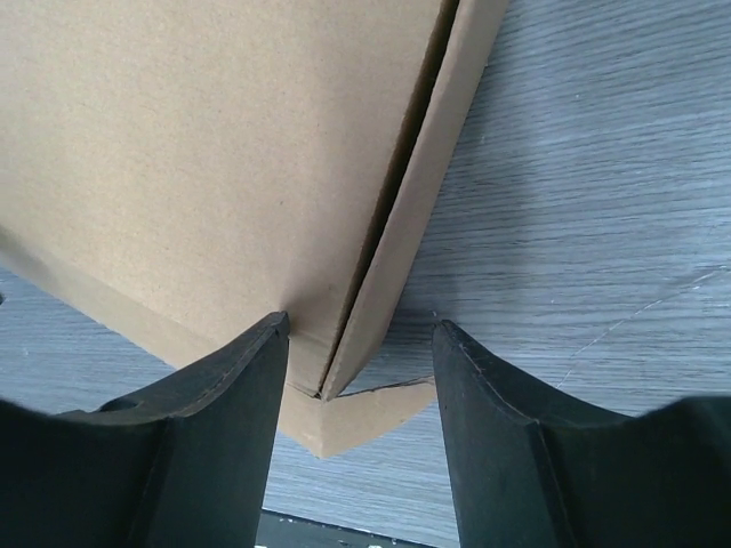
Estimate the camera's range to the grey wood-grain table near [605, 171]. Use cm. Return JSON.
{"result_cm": 15.7}

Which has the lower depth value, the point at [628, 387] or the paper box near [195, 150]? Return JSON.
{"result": "paper box near [195, 150]"}

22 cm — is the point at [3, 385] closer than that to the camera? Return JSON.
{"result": false}

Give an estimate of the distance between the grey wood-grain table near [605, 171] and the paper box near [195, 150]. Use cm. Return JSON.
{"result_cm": 14.1}

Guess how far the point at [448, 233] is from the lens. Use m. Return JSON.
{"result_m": 0.186}

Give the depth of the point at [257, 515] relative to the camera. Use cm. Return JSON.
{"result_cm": 11.5}

